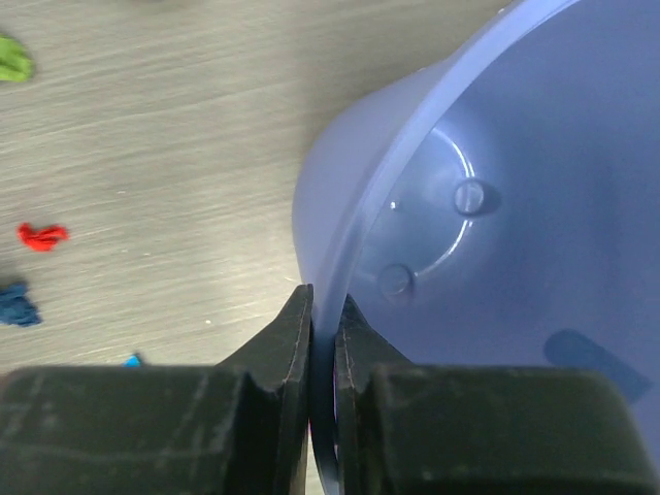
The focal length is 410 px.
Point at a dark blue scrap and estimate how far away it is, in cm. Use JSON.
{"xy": [19, 311], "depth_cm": 39.3}
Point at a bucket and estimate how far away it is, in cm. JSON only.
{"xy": [480, 200], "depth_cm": 32.8}
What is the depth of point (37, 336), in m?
0.41
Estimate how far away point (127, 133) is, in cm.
37.8
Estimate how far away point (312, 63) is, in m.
0.37
